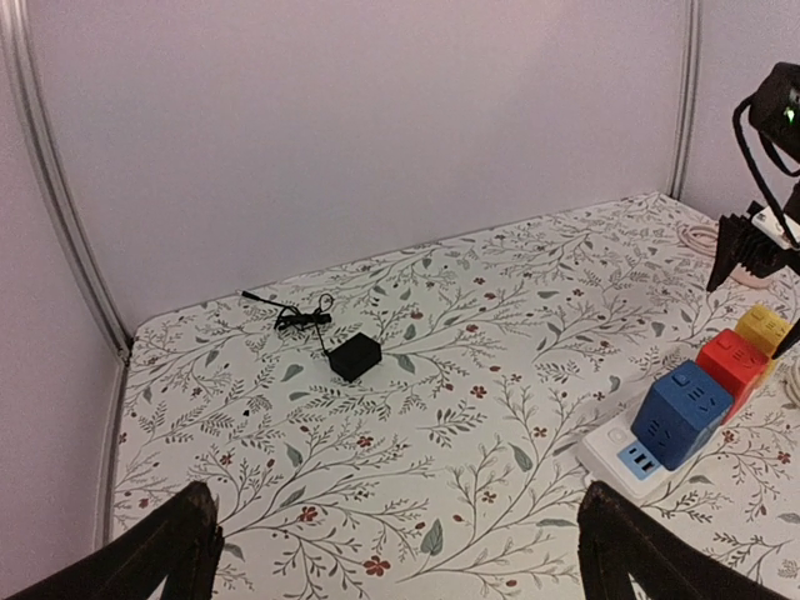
from the fingertips to the blue cube plug, what's the x, y, z offset in cm? axes are x right, y down, z forward.
(22.3, 3.5, 17.9)
How far is the small black adapter from the closed-fingertip point along each camera axis (x right, y down, z forward)? Report x, y, z in cm, measured from the fingertips.
(-4.3, 1.4, 36.3)
